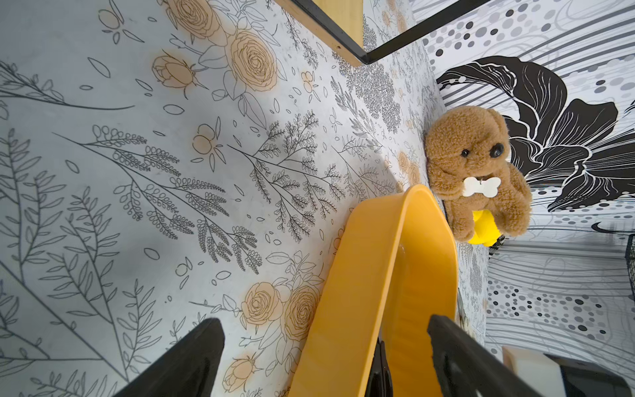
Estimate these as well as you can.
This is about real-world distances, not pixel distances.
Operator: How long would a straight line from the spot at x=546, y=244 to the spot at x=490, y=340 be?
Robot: approx. 35.4 centimeters
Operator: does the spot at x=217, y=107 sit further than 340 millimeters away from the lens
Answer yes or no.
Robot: no
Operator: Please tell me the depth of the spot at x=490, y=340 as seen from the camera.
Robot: approx. 71.7 centimeters
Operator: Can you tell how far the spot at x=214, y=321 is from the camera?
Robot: approx. 10.7 centimeters
